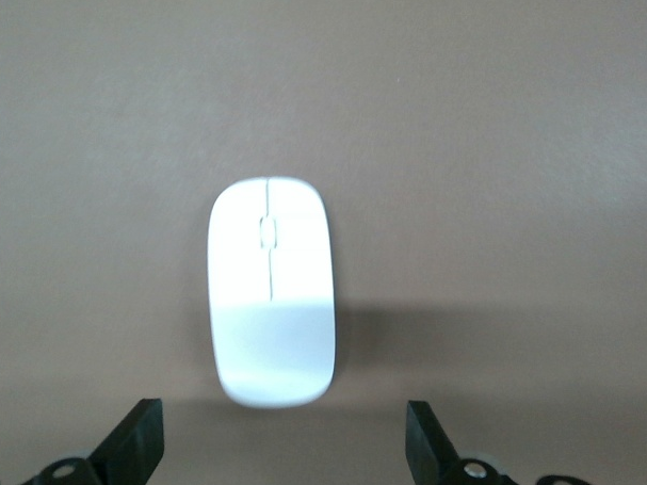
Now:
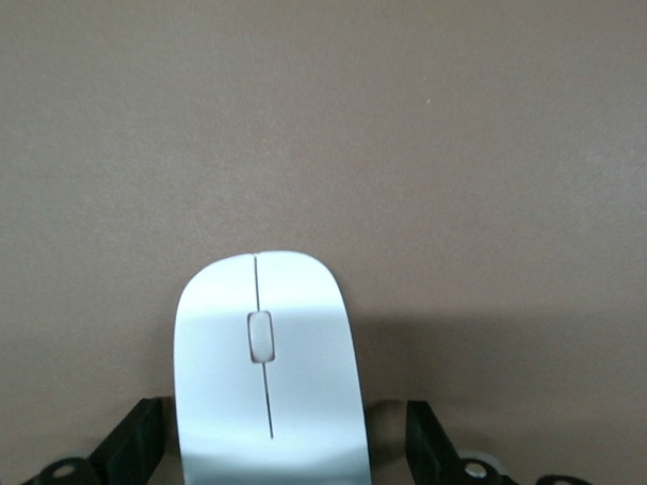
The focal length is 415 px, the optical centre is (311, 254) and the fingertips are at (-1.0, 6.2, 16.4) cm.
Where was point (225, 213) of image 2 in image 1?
[245, 150]
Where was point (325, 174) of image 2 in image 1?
[320, 127]
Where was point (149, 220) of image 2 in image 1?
[191, 151]
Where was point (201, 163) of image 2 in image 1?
[231, 113]
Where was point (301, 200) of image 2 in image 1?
[301, 146]
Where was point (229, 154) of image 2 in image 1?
[251, 107]
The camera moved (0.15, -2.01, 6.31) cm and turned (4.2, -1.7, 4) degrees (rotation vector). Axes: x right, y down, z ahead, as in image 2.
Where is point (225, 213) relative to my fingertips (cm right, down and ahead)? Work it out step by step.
In image 1: (245, 150)
Lens distortion: small
Corrected for the turn = (245, 150) rotated by (-4.2, 1.7, -4) degrees = (253, 186)
Disparity in x = 253 − 225 = 28 px
Pixels from centre = 253 − 311 = -58 px
Depth = (focal length × move right − pixels from centre × move ahead) / disparity = (415 × 0.15 − (-58) × 6.31) / 28 = (62.25 − (-365.98)) / 28 = 428.23 / 28 = 15.3 cm
Right of the camera = (x − centre x) × depth / focal length = (225 − 311) × 15.3 / 415 = -3.2 cm
Down from the camera = (y − centre y) × depth / focal length = (213 − 254) × 15.3 / 415 = -1.5 cm
From the fingertips = (right, down, depth) − fingertips = (-3.2, -1.5, 15.3) − (-1.0, 6.2, 16.4) = (-2.2, -7.7, -1.1) cm
Would the fingertips close on that exact spot? no
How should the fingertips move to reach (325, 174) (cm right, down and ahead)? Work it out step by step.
In image 1: (320, 127)
Lens distortion: small
Corrected for the turn = (320, 127) rotated by (-4.2, 1.7, -4) degrees = (324, 159)
Disparity in y = 159 − 174 = -15 px
Pixels from centre = 159 − 254 = -95 px
Depth = (focal length × move down − pixels from centre × move ahead) / disparity = (415 × (-2.01) − (-95) × 6.31) / (-15) = (-834.15 − (-599.45)) / (-15) = -234.7 / (-15) = 15.6 cm
Right of the camera = (x − centre x) × depth / focal length = (325 − 311) × 15.6 / 415 = 0.5 cm
Down from the camera = (y − centre y) × depth / focal length = (174 − 254) × 15.6 / 415 = -3.0 cm
From the fingertips = (right, down, depth) − fingertips = (0.5, -3.0, 15.6) − (-1.0, 6.2, 16.4) = (1.5, -9.2, -0.8) cm
Would the fingertips close on that exact spot? no
